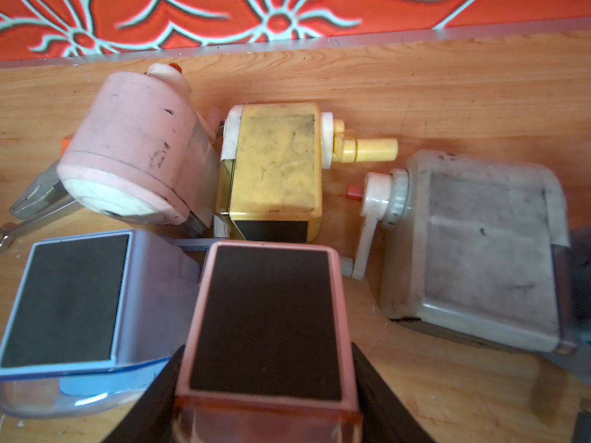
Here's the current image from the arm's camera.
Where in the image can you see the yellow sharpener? <274, 164>
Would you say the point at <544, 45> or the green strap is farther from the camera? Not in view.
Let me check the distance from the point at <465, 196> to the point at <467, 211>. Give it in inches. 0.3 inches.
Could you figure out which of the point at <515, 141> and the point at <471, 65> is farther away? The point at <471, 65>.
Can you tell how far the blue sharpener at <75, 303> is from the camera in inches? 3.8 inches.
